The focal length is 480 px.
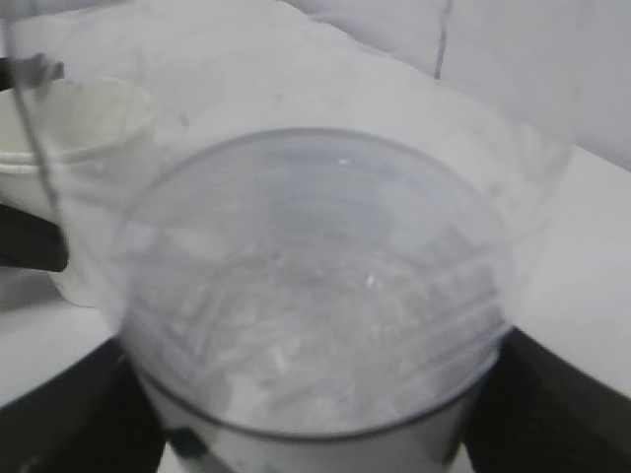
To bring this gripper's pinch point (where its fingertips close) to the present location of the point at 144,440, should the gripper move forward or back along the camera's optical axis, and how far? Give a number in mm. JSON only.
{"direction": "back", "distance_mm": 27}

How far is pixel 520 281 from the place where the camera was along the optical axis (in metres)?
0.24

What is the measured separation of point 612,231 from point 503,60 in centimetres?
17.1

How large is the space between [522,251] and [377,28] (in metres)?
0.34

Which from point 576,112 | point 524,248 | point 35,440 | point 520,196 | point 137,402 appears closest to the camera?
point 35,440

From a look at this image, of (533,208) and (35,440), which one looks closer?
(35,440)

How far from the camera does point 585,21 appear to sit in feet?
1.03

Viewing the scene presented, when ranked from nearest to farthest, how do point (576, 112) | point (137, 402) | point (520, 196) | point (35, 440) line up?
point (35, 440) → point (137, 402) → point (520, 196) → point (576, 112)

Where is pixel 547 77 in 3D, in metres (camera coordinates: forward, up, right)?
(0.351, 0.102, 0.165)

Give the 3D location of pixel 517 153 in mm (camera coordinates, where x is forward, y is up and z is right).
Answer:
(337, 45, 138)

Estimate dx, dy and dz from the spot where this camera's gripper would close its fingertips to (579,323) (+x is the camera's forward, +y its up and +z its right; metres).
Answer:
(0.097, -0.021, 0.118)

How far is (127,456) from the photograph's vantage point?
0.282 feet

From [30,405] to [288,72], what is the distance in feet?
1.40

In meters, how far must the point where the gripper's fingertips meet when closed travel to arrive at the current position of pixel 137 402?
0.04

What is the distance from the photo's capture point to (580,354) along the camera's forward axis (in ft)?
0.67

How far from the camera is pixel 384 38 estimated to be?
503 mm

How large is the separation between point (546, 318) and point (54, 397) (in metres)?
0.20

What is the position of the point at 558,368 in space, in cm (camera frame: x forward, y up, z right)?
(8.3, -2.6, 4.1)

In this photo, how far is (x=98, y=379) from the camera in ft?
0.26

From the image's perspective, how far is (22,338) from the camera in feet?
0.71

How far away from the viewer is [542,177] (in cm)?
31.1

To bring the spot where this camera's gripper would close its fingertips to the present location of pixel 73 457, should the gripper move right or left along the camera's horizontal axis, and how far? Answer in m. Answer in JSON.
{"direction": "left", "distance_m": 0.032}

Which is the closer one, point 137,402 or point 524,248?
point 137,402

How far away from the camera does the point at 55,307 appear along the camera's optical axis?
9.10 inches

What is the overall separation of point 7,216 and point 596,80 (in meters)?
0.34

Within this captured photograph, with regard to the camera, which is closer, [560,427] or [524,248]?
[560,427]

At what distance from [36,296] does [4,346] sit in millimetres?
30
